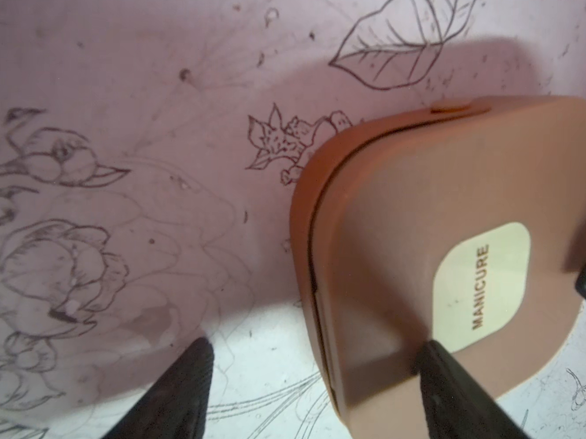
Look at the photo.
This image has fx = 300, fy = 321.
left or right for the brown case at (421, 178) right
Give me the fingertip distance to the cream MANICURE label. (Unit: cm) about 5.8 centimeters
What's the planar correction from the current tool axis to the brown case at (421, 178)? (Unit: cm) right: 2.6 centimeters, up: 5.7 centimeters
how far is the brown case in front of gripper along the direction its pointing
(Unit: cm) about 0.6 centimeters
